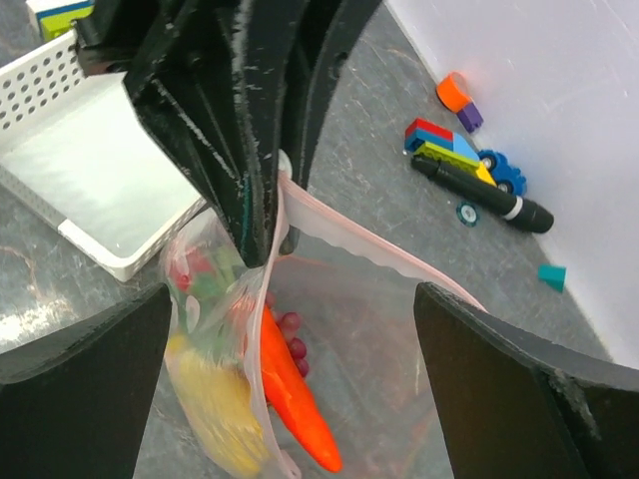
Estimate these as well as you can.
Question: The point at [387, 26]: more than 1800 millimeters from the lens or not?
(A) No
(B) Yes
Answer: A

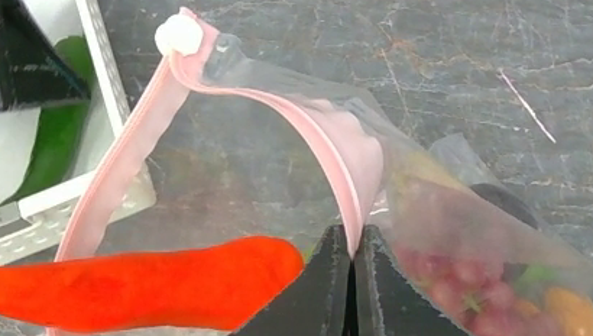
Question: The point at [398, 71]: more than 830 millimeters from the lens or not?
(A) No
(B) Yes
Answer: A

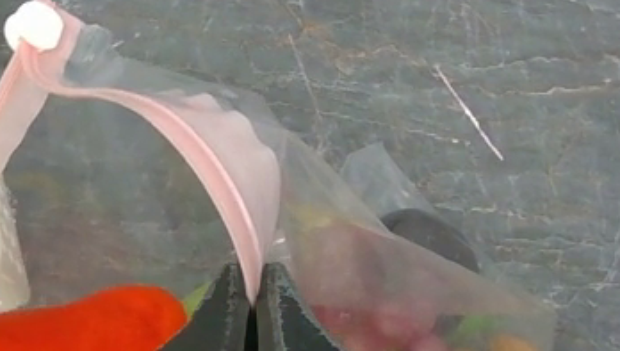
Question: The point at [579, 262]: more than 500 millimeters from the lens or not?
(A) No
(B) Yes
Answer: A

